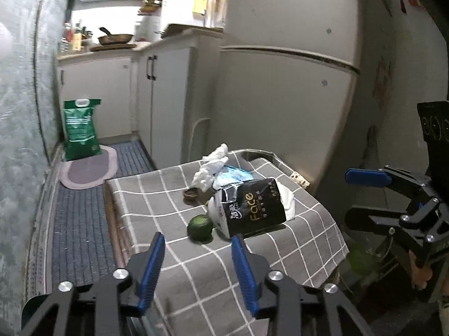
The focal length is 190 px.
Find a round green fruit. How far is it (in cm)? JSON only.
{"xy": [200, 228], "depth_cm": 19.6}
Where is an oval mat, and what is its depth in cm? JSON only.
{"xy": [88, 169], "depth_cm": 106.9}
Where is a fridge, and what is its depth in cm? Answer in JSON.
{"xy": [287, 84], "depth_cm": 30.0}
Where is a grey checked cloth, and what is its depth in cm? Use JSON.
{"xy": [218, 282], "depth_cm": 15.2}
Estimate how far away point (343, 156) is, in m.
0.291
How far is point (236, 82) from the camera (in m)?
0.434
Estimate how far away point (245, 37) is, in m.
0.356
